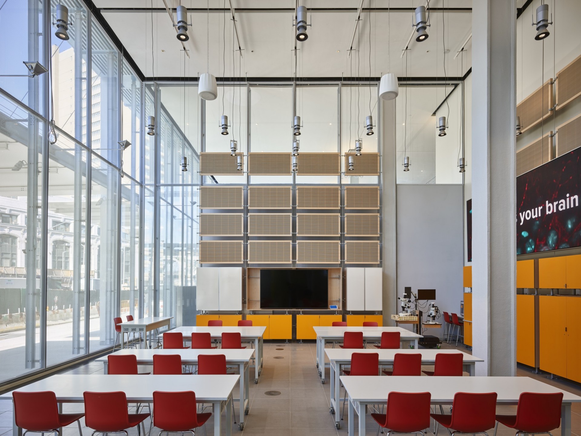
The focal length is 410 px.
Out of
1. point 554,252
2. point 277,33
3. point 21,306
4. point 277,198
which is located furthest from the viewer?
point 277,198

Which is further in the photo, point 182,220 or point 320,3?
point 182,220

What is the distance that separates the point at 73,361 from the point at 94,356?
2.91 feet

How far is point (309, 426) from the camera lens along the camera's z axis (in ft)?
16.8

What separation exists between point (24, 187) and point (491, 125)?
749 centimetres

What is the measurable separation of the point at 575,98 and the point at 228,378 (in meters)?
7.21

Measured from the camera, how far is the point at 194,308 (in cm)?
1259

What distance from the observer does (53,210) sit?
300 inches

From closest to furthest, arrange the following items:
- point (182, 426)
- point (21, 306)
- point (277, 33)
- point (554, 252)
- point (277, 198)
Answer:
point (182, 426)
point (21, 306)
point (554, 252)
point (277, 33)
point (277, 198)

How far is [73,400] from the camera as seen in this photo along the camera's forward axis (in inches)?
145

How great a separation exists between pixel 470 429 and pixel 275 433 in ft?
7.47

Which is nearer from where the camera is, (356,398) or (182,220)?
(356,398)

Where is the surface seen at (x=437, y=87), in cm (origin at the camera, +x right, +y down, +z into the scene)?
(454, -405, 1268)

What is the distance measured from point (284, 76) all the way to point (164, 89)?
3808 mm

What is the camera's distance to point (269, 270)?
12.0m

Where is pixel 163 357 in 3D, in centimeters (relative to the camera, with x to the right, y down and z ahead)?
(-155, 169, 500)

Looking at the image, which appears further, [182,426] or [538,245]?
[538,245]

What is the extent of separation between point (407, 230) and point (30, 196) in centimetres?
951

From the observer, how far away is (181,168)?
1282 centimetres

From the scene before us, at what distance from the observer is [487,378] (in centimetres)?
452

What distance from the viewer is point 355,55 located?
37.0 ft

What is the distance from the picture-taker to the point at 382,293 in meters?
12.0

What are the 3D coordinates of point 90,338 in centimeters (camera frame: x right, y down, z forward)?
(-439, 264, 899)
